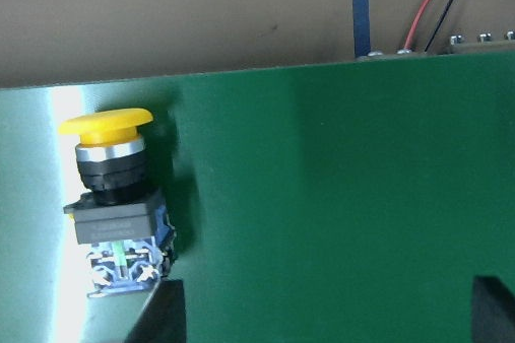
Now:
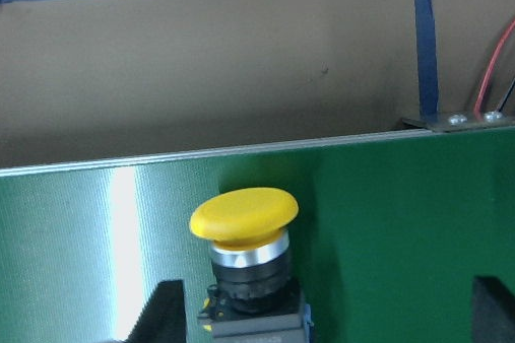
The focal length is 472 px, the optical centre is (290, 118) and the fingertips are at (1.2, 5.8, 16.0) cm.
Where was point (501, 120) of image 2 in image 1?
[408, 54]
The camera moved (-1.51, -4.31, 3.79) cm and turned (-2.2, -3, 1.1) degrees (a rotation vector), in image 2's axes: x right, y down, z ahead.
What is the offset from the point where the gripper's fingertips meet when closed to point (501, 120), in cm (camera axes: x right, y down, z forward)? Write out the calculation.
Same point in image 1: (408, 54)
Lens distortion: small
Without the rotation = (408, 54) rotated by (2.2, 3, -1.1) degrees = (434, 32)
Parallax in y = 32 − 120 = -88 px
Pixels from centre = 32 − 118 = -86 px
Depth = (focal length × move down − pixels from centre × move ahead) / parallax = (472 × (-4.31) − (-86) × 3.79) / (-88) = (-2034.32 − (-325.94)) / (-88) = -1708.38 / (-88) = 19.4 cm
Right of the camera = (x − centre x) × depth / focal length = (501 − 290) × 19.4 / 472 = 8.7 cm
Down from the camera = (y − centre y) × depth / focal length = (120 − 118) × 19.4 / 472 = 0.1 cm
Offset = (right, down, depth) − fingertips = (8.7, 0.1, 19.4) − (1.2, 5.8, 16.0) = (7.5, -5.7, 3.4) cm
Between the fingers? no
